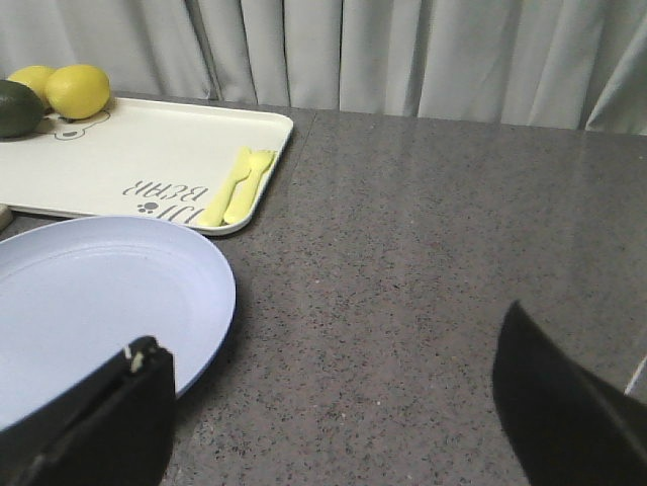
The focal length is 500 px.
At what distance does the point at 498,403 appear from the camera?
0.373ft

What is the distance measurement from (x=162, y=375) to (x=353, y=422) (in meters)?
0.237

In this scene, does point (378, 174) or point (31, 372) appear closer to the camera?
point (31, 372)

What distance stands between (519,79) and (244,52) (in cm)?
37.3

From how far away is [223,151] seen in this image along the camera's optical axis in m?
0.602

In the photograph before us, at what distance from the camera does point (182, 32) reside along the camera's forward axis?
67.5 centimetres

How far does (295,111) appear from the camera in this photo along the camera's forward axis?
0.710m

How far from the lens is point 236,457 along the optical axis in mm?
301

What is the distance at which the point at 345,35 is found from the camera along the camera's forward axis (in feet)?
2.154

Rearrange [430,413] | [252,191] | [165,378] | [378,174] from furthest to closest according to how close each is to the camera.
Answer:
[378,174] → [252,191] → [430,413] → [165,378]

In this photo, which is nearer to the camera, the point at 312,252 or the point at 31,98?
the point at 312,252

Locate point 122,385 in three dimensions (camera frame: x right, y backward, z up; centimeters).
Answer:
(-3.6, -9.2, -2.8)

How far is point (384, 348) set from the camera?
369mm

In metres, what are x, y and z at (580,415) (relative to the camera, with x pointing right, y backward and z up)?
(0.042, -0.081, -0.029)

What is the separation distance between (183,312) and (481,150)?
425 mm

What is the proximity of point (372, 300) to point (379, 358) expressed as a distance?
6.0 centimetres

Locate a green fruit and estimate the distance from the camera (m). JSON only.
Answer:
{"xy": [17, 106], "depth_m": 0.585}

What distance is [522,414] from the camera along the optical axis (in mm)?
102
